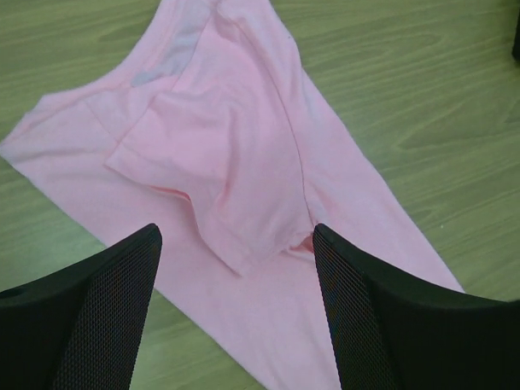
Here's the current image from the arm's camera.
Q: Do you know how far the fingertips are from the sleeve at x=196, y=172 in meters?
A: 0.152 m
